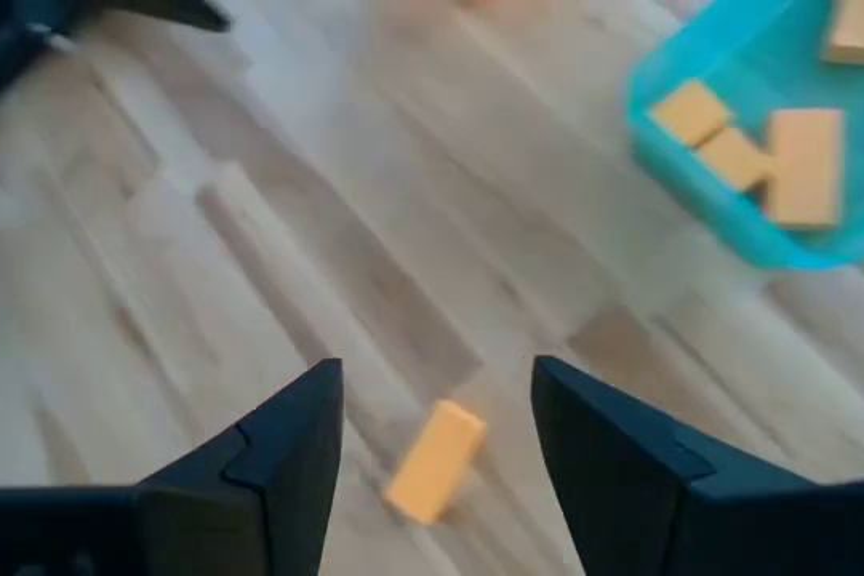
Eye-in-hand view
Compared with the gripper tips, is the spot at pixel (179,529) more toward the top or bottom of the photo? bottom
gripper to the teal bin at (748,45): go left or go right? right
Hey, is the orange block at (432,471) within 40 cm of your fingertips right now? yes
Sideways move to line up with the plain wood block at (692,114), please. right 14.6 cm
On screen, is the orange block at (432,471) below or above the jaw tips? below
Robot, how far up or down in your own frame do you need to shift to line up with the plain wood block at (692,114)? up 4.6 cm
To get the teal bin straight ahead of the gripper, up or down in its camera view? up
